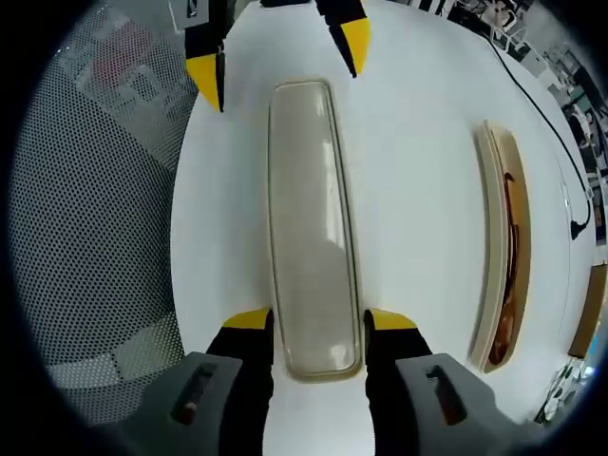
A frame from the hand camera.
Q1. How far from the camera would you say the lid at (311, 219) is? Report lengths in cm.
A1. Somewhere near 13 cm.

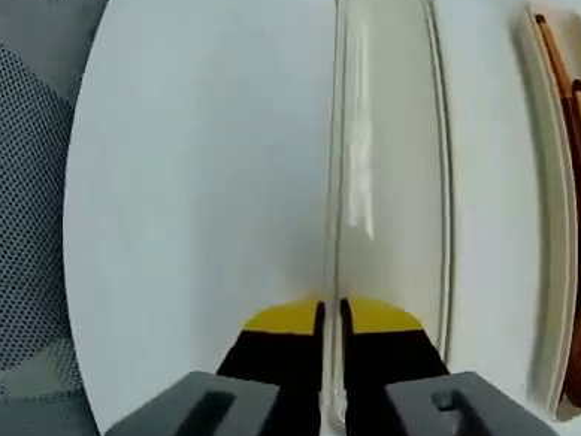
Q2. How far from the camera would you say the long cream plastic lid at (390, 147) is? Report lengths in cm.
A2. Somewhere near 14 cm.

